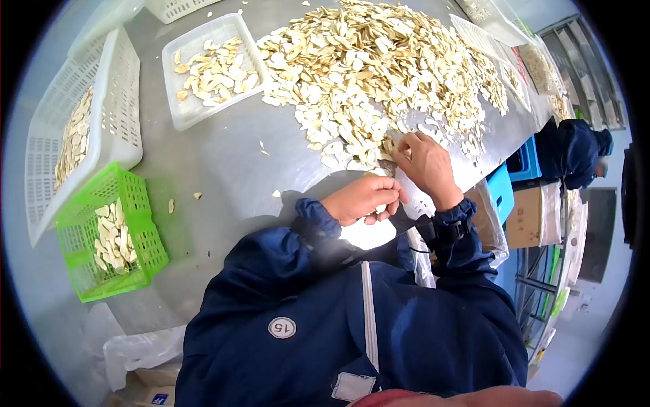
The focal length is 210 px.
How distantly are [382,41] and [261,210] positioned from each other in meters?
0.405

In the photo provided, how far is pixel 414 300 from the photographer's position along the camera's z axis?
0.679ft

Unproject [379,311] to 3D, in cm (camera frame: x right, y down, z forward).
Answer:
(6.5, 12.5, 19.5)

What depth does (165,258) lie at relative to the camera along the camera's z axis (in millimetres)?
308

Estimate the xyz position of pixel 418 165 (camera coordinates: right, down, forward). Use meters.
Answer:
(0.164, -0.052, 0.316)

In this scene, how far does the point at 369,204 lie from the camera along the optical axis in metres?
0.311

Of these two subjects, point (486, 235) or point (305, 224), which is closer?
point (305, 224)

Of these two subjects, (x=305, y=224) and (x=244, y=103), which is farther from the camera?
(x=244, y=103)

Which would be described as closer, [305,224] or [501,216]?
[305,224]

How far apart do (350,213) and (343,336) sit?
184 millimetres

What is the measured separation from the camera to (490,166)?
1.495ft

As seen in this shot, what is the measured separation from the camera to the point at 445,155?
311mm

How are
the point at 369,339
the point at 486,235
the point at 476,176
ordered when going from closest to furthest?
the point at 369,339, the point at 476,176, the point at 486,235

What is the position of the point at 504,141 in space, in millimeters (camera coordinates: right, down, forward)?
(634, -186, 481)

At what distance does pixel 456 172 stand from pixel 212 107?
1.810 ft

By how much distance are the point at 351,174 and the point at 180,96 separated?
382 millimetres

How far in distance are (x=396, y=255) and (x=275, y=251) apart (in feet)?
0.954

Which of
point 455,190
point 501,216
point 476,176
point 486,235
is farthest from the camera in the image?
point 501,216

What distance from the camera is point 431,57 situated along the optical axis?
0.352 m

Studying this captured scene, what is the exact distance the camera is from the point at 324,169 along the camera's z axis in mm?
375

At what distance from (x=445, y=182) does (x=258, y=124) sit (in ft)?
1.113

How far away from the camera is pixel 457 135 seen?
43.0 cm

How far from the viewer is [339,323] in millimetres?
188
